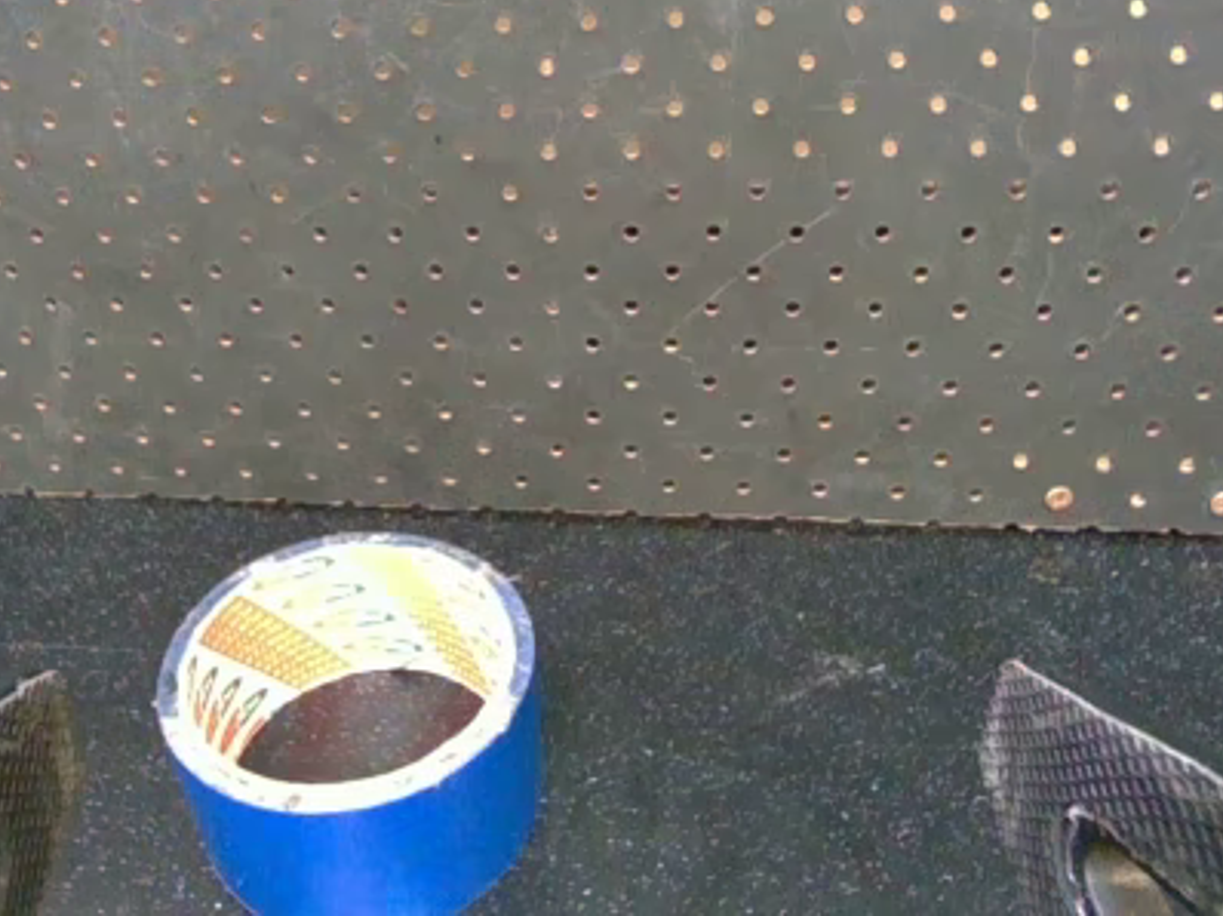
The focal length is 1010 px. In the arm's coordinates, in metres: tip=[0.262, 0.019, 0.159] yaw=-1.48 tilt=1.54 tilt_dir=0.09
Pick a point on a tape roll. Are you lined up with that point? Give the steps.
Tape roll: pixel (357, 730)
Where the gripper would land if lowered vertically: below the picture
Offset right in the picture: about -0.060 m
Offset up in the picture: about 0.127 m
Picture right, in the arm's axes = (cos(yaw), sin(yaw)) = (cos(-1.48), sin(-1.48)) = (0.091, -0.996)
Picture up, in the arm's axes = (-sin(yaw), cos(yaw)) = (0.996, 0.091)
Move = offset right * picture right + offset up * picture up = -0.060 * (0.091, -0.996) + 0.127 * (0.996, 0.091) = (0.121, 0.071) m
Target = tip + move = (0.262, 0.019) + (0.121, 0.071) = (0.383, 0.090) m
Distance to move = sqrt(0.121^2 + 0.071^2) = 0.140 m
Lined up (within 0.02 m)? 0.140 >= 0.02, so no
